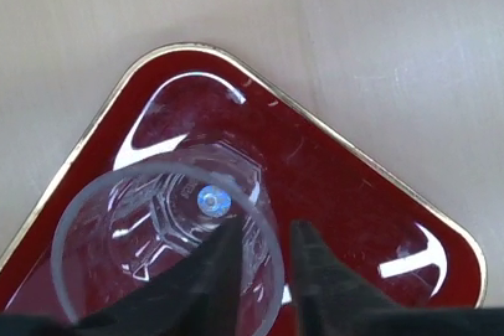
gap fingertips the tray at (381, 199): 6.2 centimeters.
